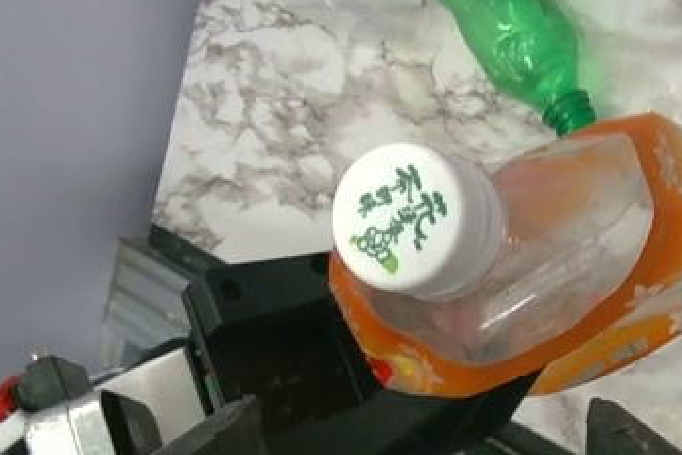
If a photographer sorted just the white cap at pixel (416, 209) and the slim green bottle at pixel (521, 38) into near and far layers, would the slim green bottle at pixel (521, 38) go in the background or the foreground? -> the background
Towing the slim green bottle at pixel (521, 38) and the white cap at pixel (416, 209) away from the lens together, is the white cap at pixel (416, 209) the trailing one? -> yes
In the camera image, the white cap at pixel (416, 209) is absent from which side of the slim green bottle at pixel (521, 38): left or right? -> right
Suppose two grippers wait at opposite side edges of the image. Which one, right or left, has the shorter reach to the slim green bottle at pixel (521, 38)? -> right
